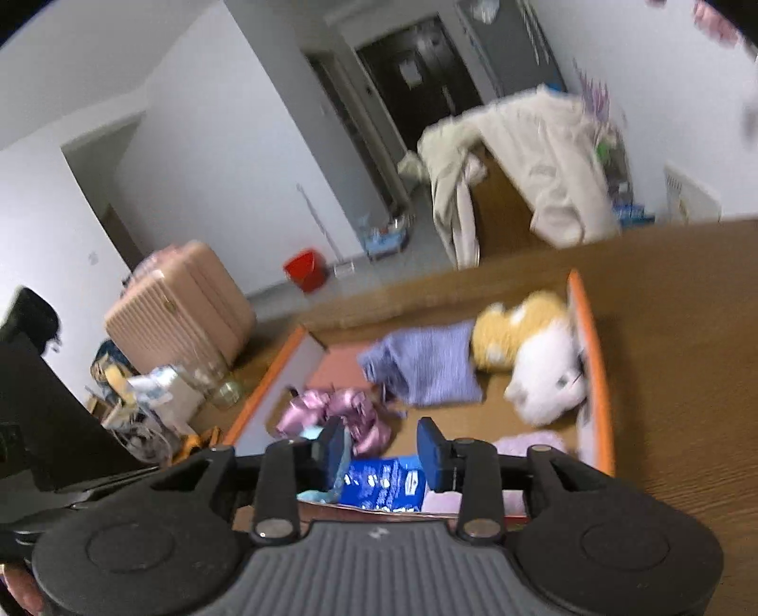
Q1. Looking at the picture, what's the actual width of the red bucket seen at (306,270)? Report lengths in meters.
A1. ~0.327 m.

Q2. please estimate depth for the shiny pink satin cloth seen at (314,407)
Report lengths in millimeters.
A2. ~354 mm.

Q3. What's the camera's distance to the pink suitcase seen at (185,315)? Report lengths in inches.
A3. ~21.3 in.

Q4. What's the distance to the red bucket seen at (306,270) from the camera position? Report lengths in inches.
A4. ~114.9 in.

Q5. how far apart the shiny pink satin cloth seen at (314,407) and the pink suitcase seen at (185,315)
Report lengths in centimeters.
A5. ~34.7 cm.

